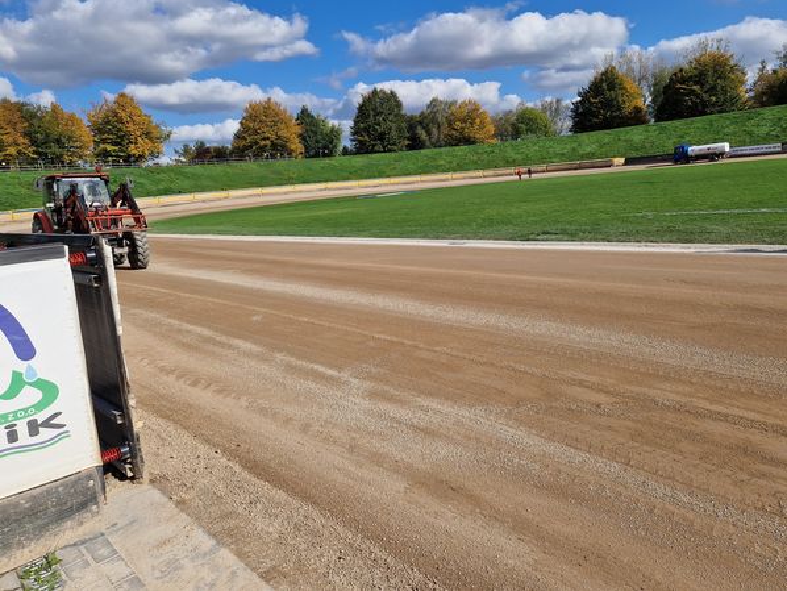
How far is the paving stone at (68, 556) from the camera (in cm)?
341.0
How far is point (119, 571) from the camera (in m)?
3.24
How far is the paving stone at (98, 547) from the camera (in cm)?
344.0
